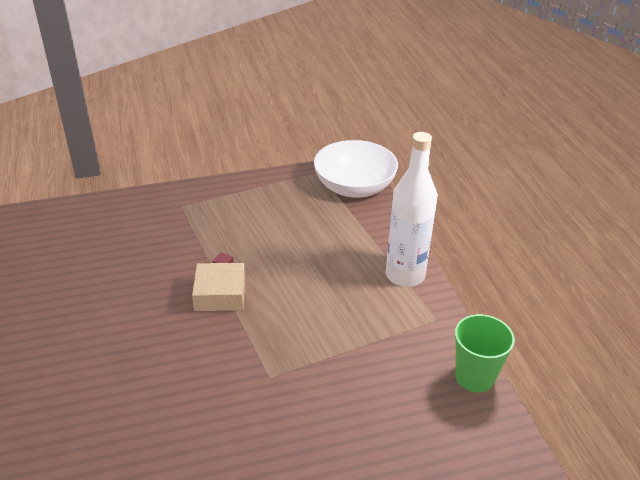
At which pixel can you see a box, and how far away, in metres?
(219, 287), 1.278 metres

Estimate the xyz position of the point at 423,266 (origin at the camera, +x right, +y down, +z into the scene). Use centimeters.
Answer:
(19.0, 4.9, 132.9)

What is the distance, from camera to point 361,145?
162.6 centimetres

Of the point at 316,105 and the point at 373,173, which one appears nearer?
the point at 373,173

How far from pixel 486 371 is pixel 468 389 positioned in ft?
0.205

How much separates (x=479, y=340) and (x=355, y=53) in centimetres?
295.1

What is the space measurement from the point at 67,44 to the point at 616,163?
2.269m

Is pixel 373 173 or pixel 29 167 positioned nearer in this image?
pixel 373 173

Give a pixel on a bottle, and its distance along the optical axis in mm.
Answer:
(412,218), 1244 mm

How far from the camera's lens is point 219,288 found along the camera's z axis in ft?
4.187

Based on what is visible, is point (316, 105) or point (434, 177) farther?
point (316, 105)

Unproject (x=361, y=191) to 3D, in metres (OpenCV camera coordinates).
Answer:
(0.086, -0.101, 1.498)

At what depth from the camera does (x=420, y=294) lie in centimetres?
133.2

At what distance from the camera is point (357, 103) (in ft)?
11.379

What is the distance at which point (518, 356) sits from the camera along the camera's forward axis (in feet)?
7.389

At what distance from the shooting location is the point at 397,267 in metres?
1.324

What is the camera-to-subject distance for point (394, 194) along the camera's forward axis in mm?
1251

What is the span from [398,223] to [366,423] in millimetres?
354

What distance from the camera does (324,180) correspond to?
151.6cm
